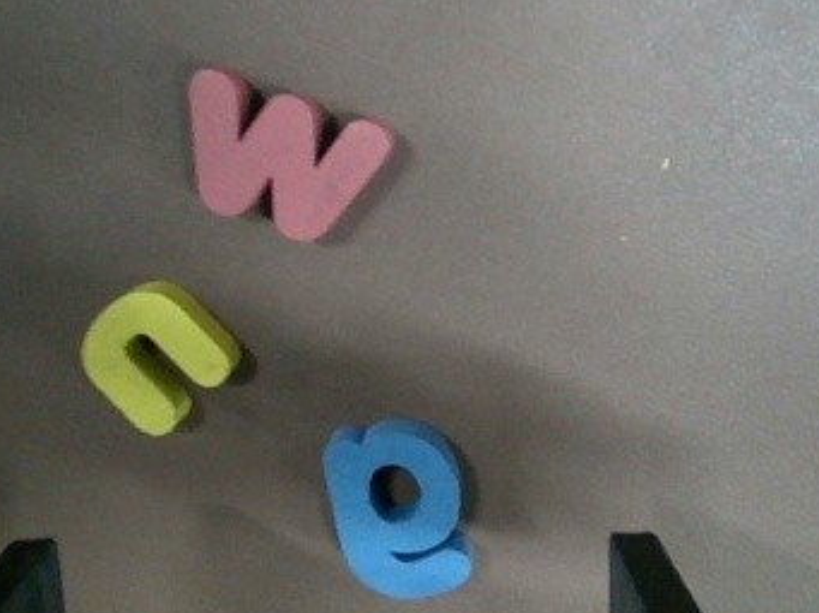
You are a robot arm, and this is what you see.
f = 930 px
What lateral offset separates the small blue letter located at (399,513) from the gripper's fingertips? right by 1.1cm
how much distance between gripper fingers and the yellow letter located at (159,354) around 5.0cm
Report the distance the small blue letter located at (399,513) lies ahead of the fingertips along the gripper's heading. around 1.1cm
